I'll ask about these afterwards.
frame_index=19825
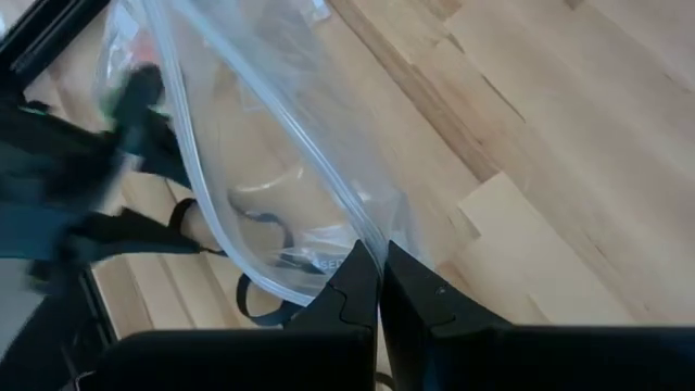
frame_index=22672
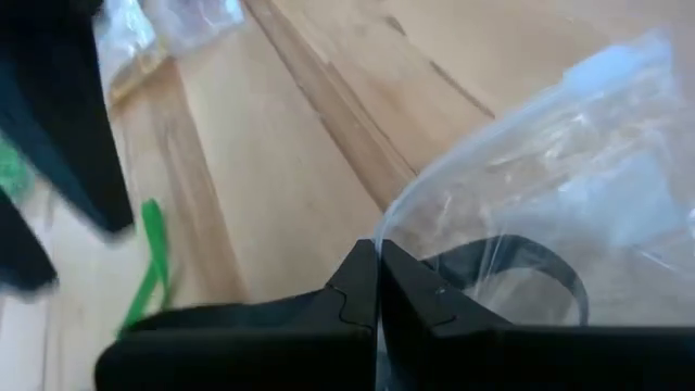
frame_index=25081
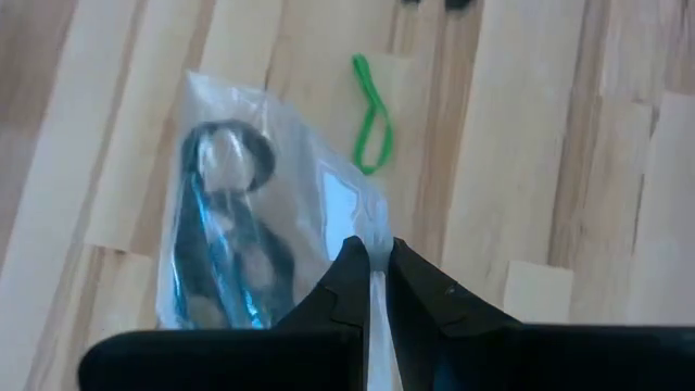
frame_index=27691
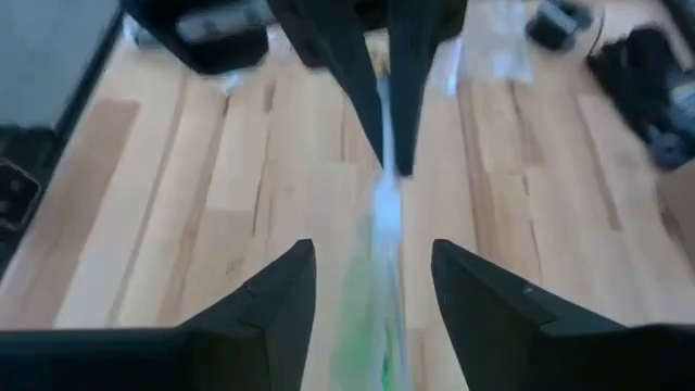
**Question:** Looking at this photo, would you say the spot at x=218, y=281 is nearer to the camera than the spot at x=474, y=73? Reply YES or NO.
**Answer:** YES

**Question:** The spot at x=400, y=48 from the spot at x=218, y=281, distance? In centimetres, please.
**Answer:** approx. 24.3 centimetres

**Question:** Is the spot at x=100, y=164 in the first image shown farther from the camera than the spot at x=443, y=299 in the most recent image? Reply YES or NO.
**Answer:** YES

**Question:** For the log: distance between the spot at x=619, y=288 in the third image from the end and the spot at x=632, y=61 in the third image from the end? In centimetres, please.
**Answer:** approx. 8.3 centimetres

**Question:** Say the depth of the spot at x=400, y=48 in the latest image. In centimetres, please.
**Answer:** approx. 11.5 centimetres

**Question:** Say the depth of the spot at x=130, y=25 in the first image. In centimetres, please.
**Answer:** approx. 41.6 centimetres

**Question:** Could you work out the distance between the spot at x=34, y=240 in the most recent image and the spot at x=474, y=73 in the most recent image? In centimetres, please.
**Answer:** approx. 46.1 centimetres

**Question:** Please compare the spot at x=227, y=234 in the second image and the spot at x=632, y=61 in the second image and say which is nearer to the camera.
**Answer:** the spot at x=632, y=61 in the second image

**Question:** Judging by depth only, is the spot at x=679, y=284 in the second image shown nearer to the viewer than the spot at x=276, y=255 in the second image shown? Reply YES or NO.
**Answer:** YES

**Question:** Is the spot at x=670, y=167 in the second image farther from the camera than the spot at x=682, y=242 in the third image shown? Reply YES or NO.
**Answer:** NO

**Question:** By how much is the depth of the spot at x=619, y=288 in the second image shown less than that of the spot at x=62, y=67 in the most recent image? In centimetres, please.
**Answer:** 26.9 centimetres

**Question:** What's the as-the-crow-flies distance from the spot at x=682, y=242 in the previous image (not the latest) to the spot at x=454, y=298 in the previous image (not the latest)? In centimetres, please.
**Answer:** approx. 26.7 centimetres

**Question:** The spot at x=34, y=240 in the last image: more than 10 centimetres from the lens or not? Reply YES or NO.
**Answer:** YES

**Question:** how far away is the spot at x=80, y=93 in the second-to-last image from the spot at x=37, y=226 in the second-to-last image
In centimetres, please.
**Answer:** approx. 9.1 centimetres

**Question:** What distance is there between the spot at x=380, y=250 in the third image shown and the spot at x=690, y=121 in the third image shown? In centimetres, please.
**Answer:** approx. 28.5 centimetres

